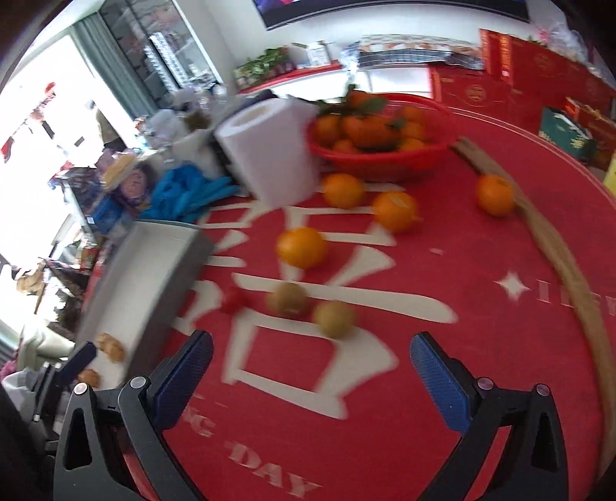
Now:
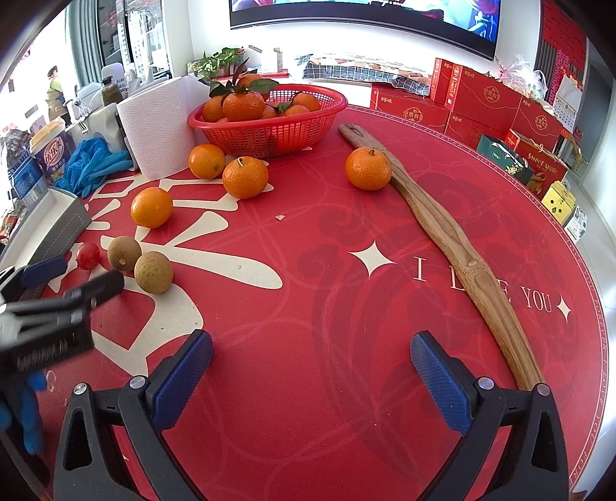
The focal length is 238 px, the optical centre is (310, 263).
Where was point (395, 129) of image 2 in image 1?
[491, 133]
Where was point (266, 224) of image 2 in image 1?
[425, 258]
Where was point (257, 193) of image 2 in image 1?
[410, 226]
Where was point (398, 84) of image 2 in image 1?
[452, 61]
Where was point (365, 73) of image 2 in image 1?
[417, 53]
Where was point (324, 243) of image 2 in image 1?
[478, 275]
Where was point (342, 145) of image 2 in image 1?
[457, 161]
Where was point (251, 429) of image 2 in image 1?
[439, 437]
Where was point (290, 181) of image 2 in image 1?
[430, 209]
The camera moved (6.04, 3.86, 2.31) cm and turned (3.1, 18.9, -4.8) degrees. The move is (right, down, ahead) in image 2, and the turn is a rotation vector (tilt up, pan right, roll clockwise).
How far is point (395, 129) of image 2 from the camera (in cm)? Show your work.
Same point in image 1: (491, 133)
Lens distortion: too large to triangulate
Depth by eye ≈ 27.7 cm
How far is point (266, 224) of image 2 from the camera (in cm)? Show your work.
Same point in image 1: (425, 258)
Lens distortion: too large to triangulate
Depth by eye ≈ 16.3 cm
